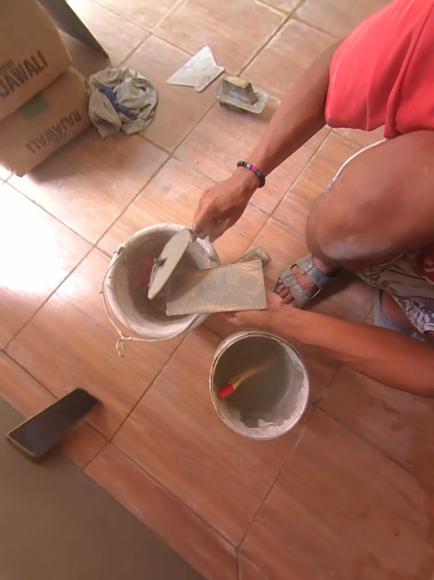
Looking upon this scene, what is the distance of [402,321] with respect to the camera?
18.99 inches

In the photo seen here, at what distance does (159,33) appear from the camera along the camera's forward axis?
73.5 centimetres

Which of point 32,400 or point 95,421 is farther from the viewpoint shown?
point 95,421

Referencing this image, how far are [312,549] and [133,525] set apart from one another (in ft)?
1.367

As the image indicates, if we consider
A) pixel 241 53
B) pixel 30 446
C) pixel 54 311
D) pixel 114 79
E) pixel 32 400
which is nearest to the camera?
pixel 30 446

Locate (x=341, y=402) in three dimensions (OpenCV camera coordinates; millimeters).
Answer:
(331, 299, 521)

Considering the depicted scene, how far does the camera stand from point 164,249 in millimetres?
375

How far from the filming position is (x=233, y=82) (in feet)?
1.985

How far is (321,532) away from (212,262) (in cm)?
68.0

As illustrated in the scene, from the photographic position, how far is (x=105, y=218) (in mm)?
614

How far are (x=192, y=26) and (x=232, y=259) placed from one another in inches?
35.44

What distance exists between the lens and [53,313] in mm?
554

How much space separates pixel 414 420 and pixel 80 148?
124.0cm

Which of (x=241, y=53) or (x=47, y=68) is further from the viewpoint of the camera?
(x=241, y=53)

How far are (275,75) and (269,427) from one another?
106.9 cm

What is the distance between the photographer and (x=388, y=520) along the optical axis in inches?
18.14

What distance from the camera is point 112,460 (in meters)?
0.451

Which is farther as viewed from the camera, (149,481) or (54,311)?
(54,311)

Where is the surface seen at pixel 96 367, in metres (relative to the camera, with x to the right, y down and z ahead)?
(-0.329, 0.212, 0.534)

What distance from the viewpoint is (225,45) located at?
73.9 centimetres

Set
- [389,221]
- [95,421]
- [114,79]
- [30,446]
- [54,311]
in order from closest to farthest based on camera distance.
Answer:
1. [389,221]
2. [30,446]
3. [95,421]
4. [54,311]
5. [114,79]

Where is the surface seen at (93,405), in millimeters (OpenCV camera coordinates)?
(-310, 290, 493)

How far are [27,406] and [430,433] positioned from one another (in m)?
0.967
